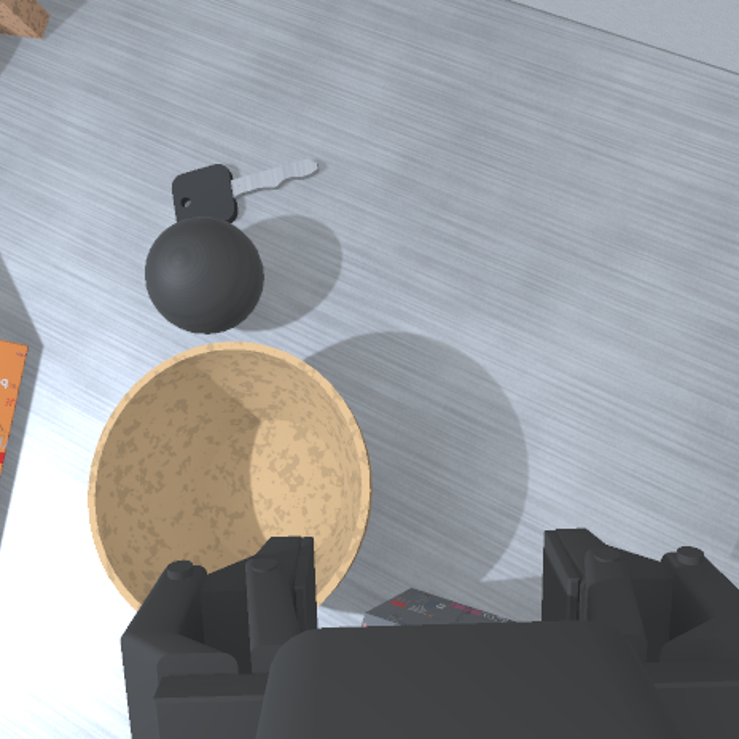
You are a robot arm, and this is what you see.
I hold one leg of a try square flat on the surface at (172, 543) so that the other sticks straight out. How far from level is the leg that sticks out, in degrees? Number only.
26
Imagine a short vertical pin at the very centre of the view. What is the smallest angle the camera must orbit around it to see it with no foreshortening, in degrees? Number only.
74
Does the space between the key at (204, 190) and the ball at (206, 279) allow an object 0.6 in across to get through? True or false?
false
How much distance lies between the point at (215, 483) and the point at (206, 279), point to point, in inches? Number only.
2.9
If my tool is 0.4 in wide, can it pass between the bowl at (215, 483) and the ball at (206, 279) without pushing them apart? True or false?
true
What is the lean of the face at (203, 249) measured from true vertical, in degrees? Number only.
66
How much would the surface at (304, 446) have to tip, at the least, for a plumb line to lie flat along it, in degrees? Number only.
90
